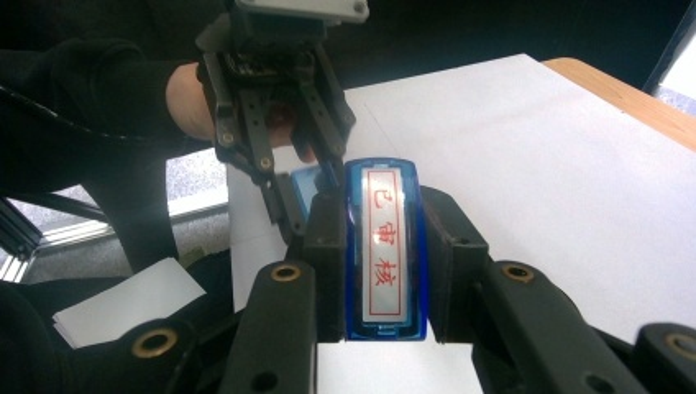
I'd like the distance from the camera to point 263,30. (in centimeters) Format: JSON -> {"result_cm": 17.0}
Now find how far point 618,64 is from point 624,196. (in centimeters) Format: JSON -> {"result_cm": 115.8}
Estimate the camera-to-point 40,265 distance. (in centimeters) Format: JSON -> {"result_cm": 121.3}
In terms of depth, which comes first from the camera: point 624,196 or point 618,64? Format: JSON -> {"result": "point 624,196"}
